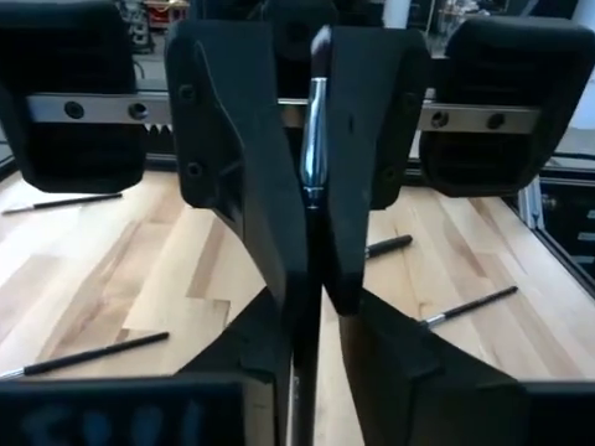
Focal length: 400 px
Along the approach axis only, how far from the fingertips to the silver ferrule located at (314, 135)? I'd say 0.008 meters.
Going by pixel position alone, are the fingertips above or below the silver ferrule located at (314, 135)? The fingertips appear below the silver ferrule located at (314, 135) in the picture.
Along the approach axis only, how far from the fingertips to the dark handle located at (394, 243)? I'd say 0.330 meters.
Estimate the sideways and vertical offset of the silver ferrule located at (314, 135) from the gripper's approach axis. In the tool frame, pointing the fingers straight at the silver ferrule located at (314, 135) calls for a shift of 0.002 meters to the left and 0.042 meters up.
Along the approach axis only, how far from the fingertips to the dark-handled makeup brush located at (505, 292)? I'd say 0.258 meters.
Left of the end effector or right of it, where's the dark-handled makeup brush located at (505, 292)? Hmm, right.
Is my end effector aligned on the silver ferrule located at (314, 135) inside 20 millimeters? No.
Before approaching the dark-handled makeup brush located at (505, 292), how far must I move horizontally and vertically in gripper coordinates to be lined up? Move 0.211 meters to the right and 0.144 meters down.
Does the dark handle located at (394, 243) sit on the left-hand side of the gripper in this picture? No.
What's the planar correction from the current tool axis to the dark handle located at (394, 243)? To center the dark handle located at (394, 243) on the tool axis, the gripper moves 0.116 meters to the right and 0.120 meters down.
